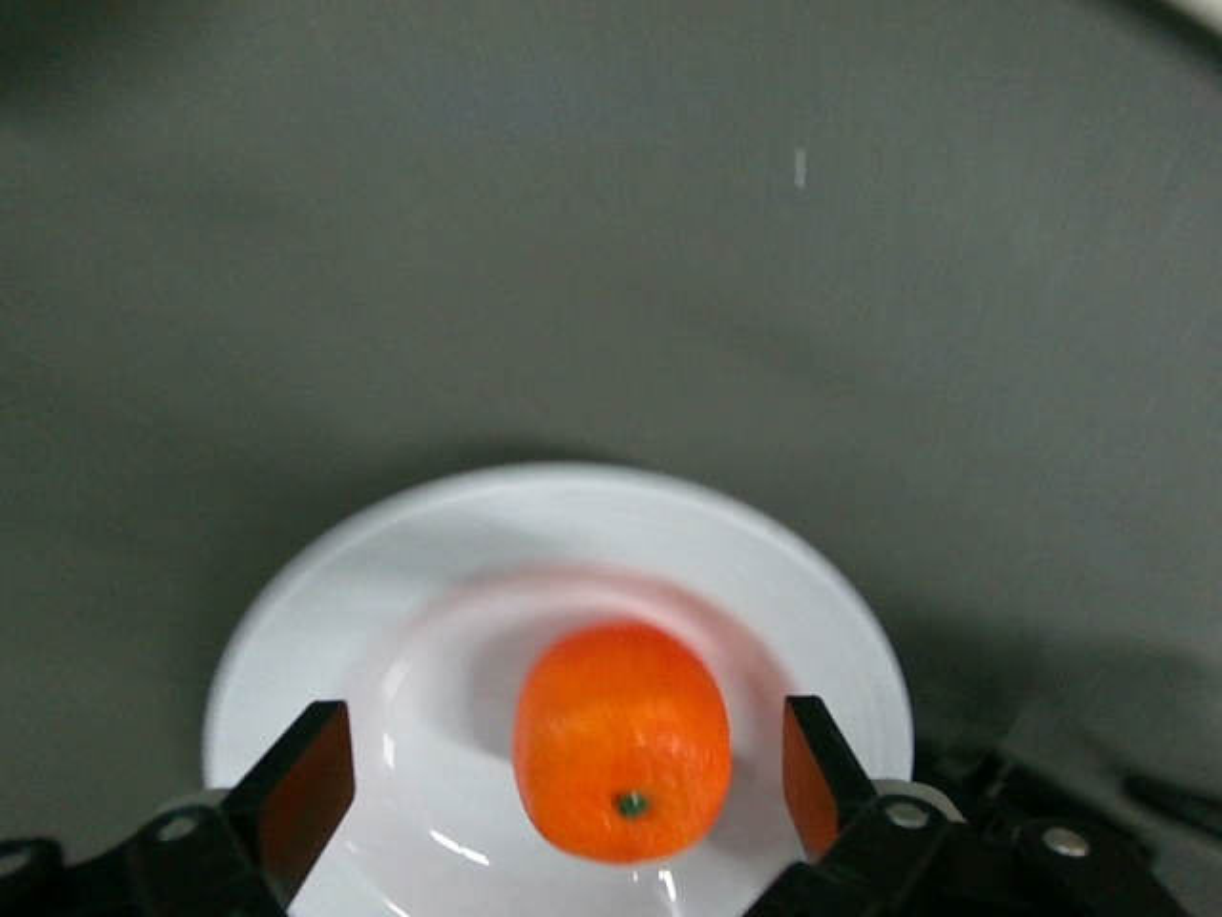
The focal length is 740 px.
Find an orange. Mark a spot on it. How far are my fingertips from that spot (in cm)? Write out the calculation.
Where the fingertips would meet: pixel (570, 746), depth ≈ 16.4 cm
Orange: pixel (623, 742), depth ≈ 20.0 cm
Ahead = object depth - fingertip depth = 20.0 - 16.4 = 3.6 cm
Right of the fingertips ≈ 1.2 cm
Down from the fingertips ≈ 1.2 cm
Straight-line distance = sqrt(ahead^2 + right^2 + down^2) = sqrt(3.6^2 + 1.2^2 + 1.2^2) = 4.0 cm
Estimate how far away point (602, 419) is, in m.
0.226
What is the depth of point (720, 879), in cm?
26.1
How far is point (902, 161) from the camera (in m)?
0.206
